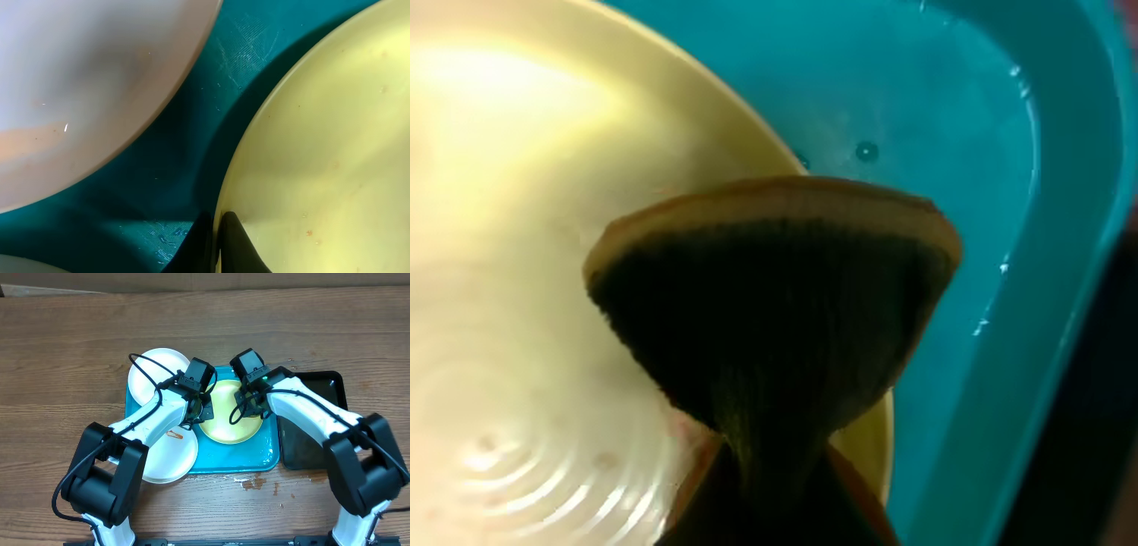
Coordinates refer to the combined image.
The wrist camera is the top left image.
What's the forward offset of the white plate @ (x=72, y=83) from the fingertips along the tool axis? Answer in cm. 1.3 cm
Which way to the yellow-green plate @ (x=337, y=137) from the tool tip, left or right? right
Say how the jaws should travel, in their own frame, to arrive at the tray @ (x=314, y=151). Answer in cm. right by 4.1 cm, up by 2.3 cm, forward by 1.7 cm
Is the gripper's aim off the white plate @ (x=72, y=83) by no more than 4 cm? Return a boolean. false
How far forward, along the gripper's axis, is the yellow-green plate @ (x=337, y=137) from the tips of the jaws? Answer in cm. 2.0 cm
